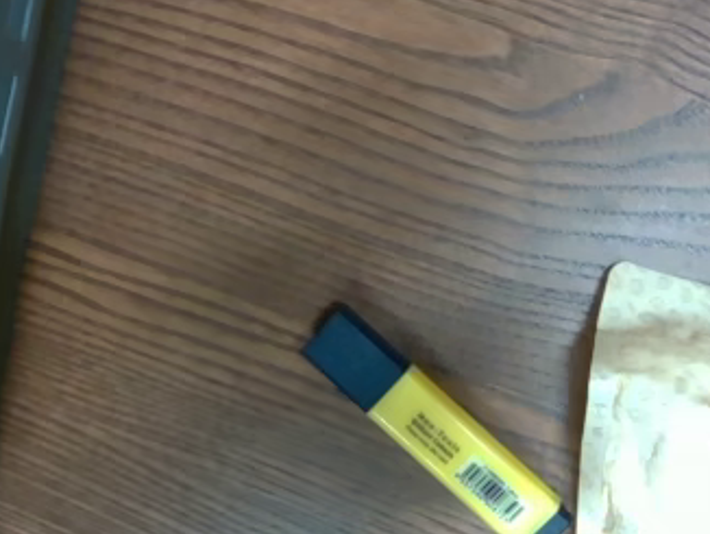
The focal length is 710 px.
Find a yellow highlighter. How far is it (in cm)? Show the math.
Position in the image: (353, 356)
Opposite edges: (415, 456), (459, 408)
Size in the image = √((459 − 415)² + (456 − 408)²) = 65 px
Physical size ≈ 2.4 cm
Depth = focal length × physical size ÷ size in the image = 710 × 2.4 ÷ 65 = 26.2 cm
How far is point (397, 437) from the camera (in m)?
0.255
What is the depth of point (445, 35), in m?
0.250
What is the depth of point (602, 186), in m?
0.252
